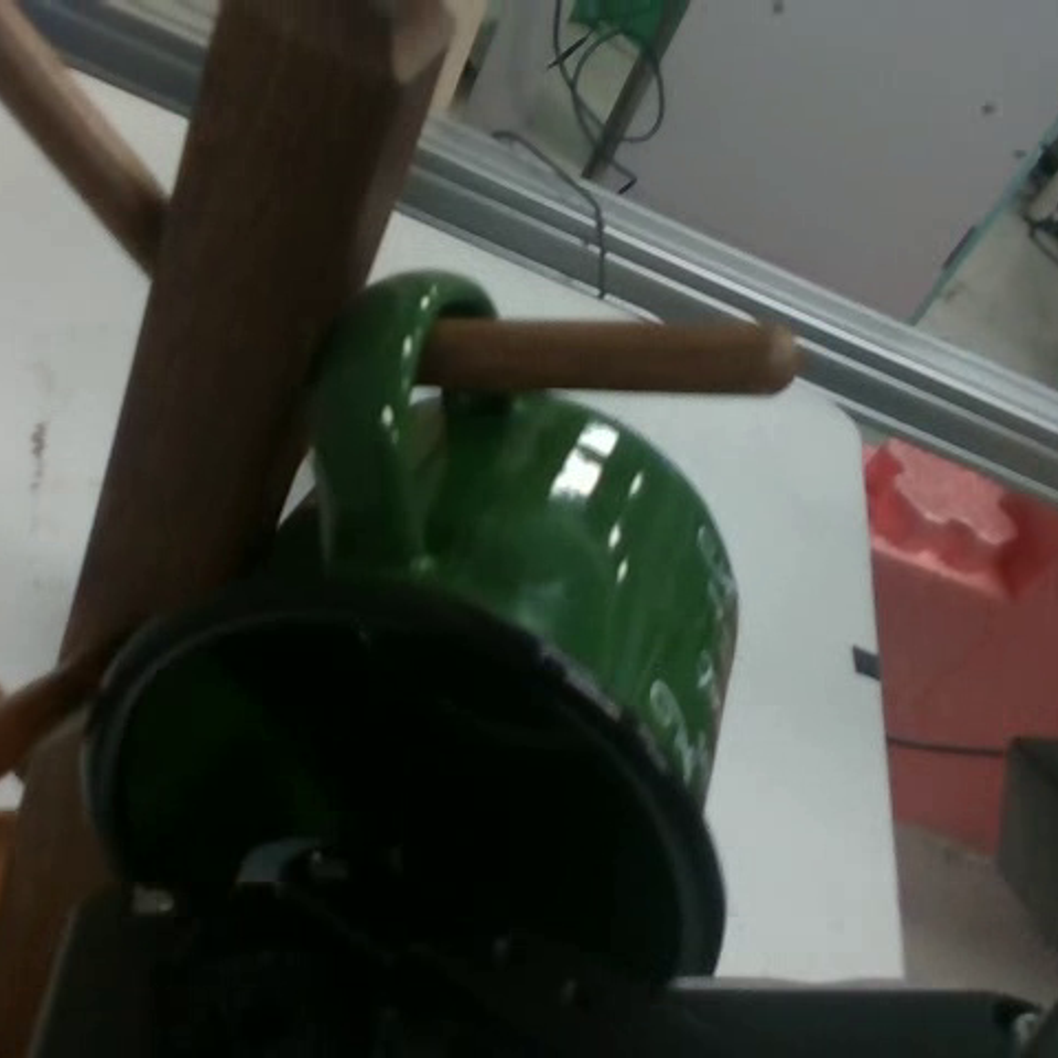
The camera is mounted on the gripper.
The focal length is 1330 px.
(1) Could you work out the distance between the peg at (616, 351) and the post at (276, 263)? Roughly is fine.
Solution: 4 centimetres
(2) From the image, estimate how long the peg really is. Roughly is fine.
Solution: 5 centimetres
